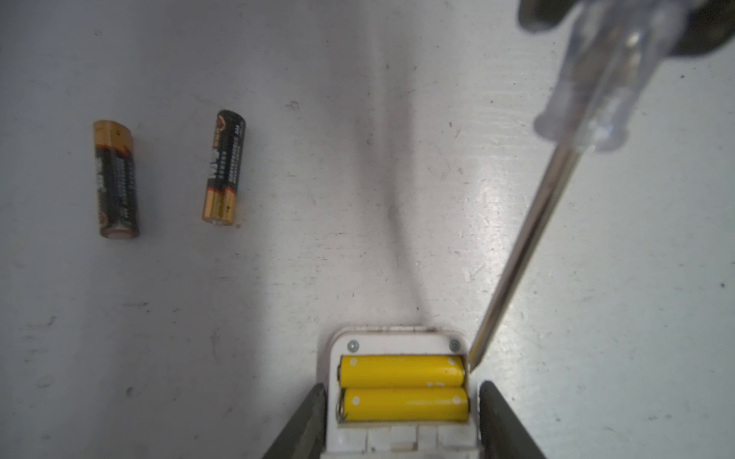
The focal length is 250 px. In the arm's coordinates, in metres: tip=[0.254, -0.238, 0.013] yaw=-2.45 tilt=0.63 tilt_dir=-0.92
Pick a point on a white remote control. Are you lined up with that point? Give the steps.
White remote control: pixel (401, 339)
Going straight down, the gripper lands at: (393, 400)
Offset right in the picture ≈ 0.003 m
Offset up in the picture ≈ 0.021 m
Picture right, in the arm's axes = (cos(yaw), sin(yaw)) = (cos(-2.45), sin(-2.45)) = (-0.770, -0.638)
Picture up, in the arm's axes = (-sin(yaw), cos(yaw)) = (0.638, -0.770)
Move = offset right × picture right + offset up × picture up = 0.003 × (-0.770, -0.638) + 0.021 × (0.638, -0.770) = (0.011, -0.018) m
New position = tip + move = (0.254, -0.238) + (0.011, -0.018) = (0.265, -0.256) m
Length of the move = √(0.011² + (-0.018)²) = 0.021 m
Lined up (within 0.02 m)? 0.021 ≥ 0.02, so no
